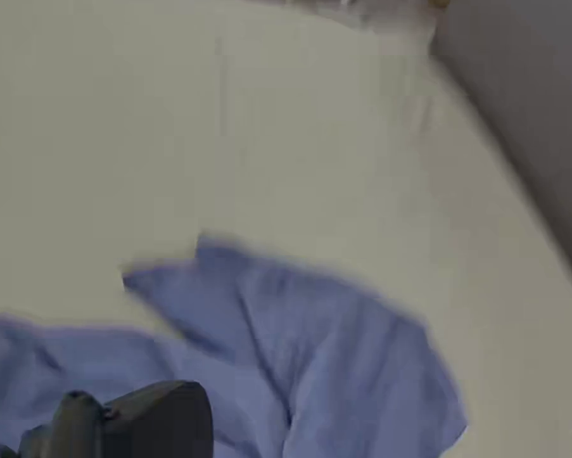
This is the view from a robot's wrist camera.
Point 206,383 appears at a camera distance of 29.3 cm.
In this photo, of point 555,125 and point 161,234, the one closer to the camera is point 161,234.
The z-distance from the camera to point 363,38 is 93.0 cm.
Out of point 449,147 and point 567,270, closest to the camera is point 567,270.
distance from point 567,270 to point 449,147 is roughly 33.6 cm
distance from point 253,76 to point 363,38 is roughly 49.0 cm
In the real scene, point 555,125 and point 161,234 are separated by 70.4 cm, point to point.
